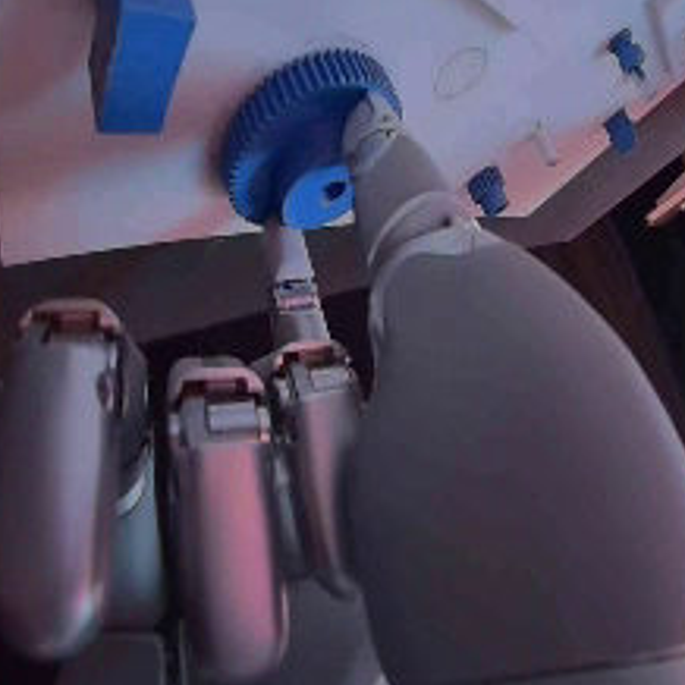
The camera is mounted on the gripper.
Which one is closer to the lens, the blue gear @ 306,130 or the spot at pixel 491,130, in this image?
blue gear @ 306,130
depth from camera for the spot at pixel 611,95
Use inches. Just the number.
8.3
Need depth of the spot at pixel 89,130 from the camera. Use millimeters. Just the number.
90
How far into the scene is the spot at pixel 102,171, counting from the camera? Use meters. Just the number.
0.104
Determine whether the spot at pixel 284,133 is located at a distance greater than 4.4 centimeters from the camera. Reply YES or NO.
YES
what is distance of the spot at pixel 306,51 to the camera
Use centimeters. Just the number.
10.3
